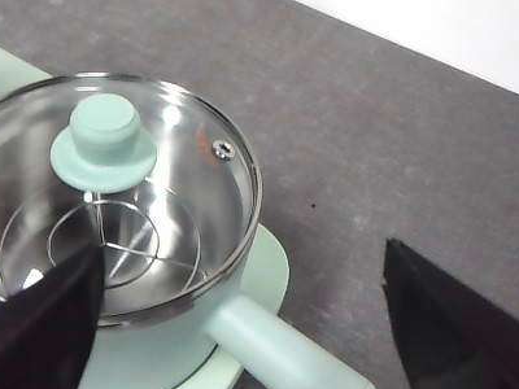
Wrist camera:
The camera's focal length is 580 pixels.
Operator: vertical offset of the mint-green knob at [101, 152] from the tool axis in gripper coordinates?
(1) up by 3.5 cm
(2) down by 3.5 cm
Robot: (2) down by 3.5 cm
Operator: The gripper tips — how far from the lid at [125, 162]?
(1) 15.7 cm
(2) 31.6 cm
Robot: (1) 15.7 cm
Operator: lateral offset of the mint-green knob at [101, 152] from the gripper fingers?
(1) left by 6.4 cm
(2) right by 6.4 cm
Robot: (1) left by 6.4 cm
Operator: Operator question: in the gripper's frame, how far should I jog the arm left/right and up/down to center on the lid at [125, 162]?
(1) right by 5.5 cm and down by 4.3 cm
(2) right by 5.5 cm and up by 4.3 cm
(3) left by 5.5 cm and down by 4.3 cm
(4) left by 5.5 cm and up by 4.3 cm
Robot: (3) left by 5.5 cm and down by 4.3 cm
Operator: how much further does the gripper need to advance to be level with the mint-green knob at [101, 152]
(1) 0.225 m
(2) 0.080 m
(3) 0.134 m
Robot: (3) 0.134 m
